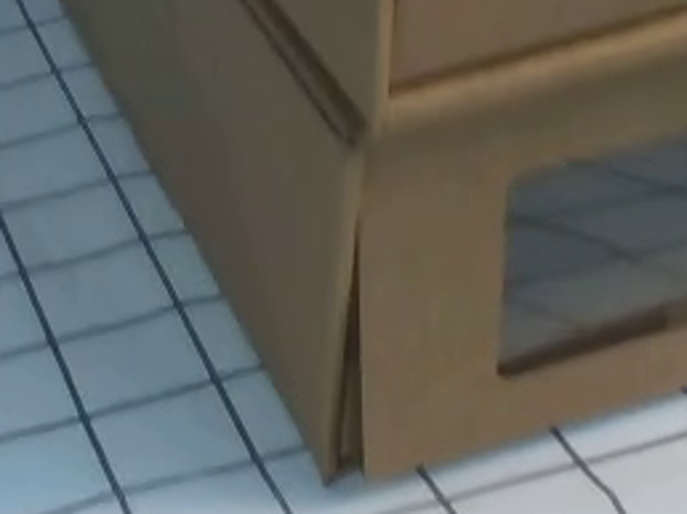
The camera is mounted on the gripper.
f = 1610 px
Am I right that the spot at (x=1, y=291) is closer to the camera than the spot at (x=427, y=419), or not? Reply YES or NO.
NO
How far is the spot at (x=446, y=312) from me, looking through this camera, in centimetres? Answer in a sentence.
The spot at (x=446, y=312) appears at a camera distance of 46.6 centimetres.
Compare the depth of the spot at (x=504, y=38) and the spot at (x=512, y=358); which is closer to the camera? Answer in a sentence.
When the spot at (x=504, y=38) and the spot at (x=512, y=358) are compared by distance to the camera, the closer is the spot at (x=504, y=38).
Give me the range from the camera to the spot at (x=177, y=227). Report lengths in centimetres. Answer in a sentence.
The spot at (x=177, y=227) sits 59.8 centimetres from the camera.
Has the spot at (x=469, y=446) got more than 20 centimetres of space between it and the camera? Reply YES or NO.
YES
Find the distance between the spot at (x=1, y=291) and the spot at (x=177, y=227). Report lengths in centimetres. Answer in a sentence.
The straight-line distance between the spot at (x=1, y=291) and the spot at (x=177, y=227) is 7.1 centimetres.
